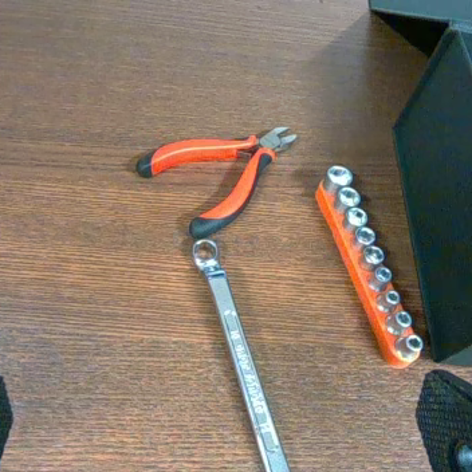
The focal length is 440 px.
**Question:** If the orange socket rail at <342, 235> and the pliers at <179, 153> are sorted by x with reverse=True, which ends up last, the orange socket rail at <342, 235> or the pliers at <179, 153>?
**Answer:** The pliers

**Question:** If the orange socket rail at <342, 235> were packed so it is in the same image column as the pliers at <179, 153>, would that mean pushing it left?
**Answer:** Yes

